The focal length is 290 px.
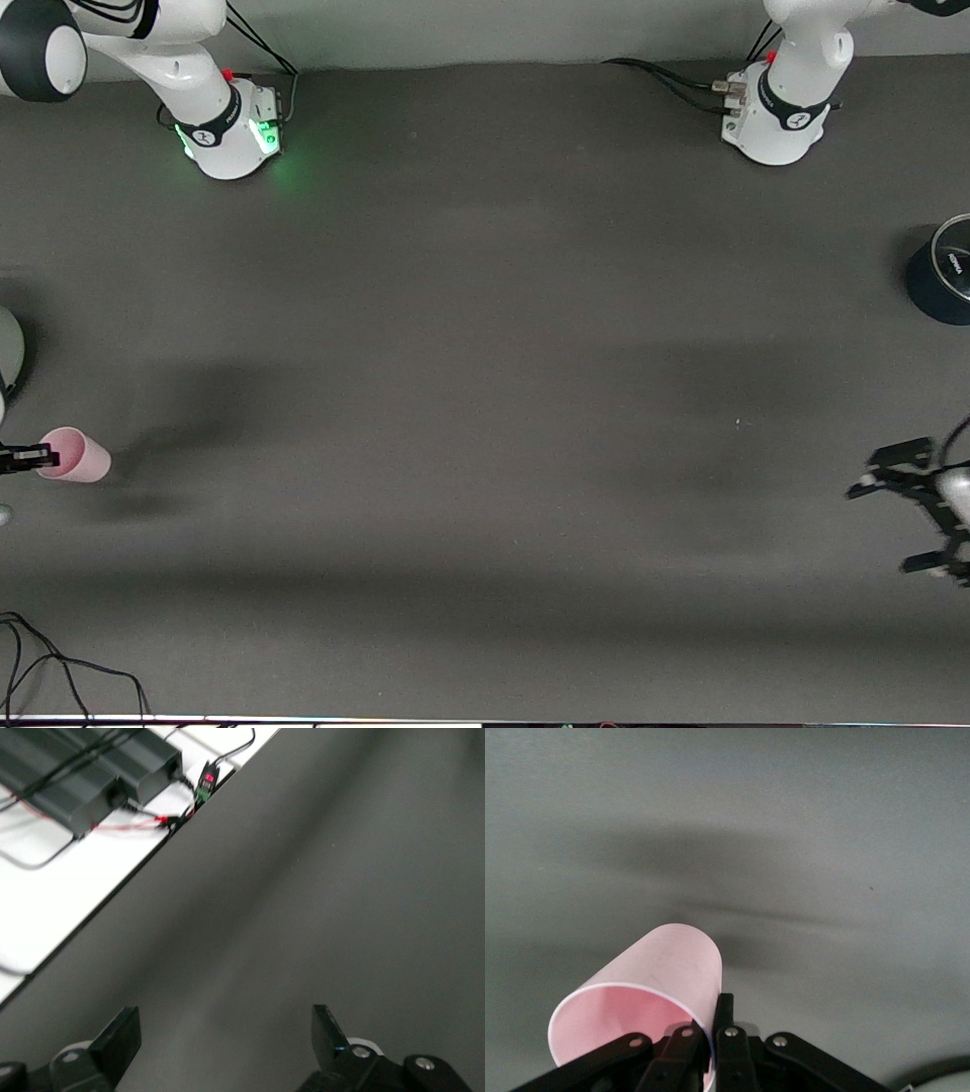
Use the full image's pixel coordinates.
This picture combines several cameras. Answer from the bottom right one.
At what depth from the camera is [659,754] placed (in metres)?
0.20

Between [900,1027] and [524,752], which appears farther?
[900,1027]

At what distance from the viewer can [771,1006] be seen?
270 millimetres

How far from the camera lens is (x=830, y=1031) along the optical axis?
275 millimetres

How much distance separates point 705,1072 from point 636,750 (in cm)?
20.5

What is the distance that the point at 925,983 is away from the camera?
0.819ft

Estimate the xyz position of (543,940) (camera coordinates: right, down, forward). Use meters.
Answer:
(-0.167, 0.026, 0.262)

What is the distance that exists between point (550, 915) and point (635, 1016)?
0.12 meters

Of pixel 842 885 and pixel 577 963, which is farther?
pixel 577 963

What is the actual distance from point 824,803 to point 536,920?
0.26m

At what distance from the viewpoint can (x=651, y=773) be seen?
207mm

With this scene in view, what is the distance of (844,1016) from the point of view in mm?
268

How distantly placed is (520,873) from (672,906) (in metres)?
0.13

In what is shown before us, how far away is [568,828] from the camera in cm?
22.5

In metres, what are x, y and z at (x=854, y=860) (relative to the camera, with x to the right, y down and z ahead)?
(0.093, -0.038, 0.218)

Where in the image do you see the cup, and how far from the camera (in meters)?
(648, 990), 0.117 meters

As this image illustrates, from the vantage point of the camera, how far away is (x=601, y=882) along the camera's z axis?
0.24 metres
